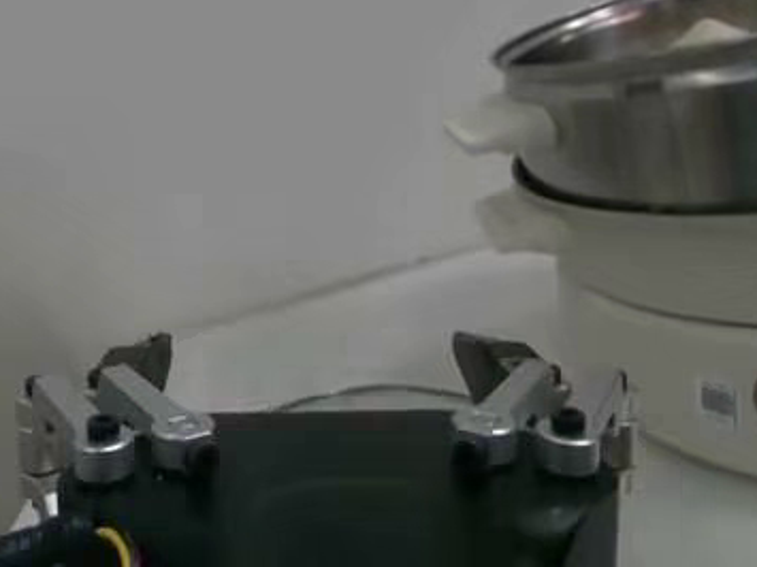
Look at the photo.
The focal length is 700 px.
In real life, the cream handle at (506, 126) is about 2.3 in long.
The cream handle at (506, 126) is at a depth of 14.3 in.
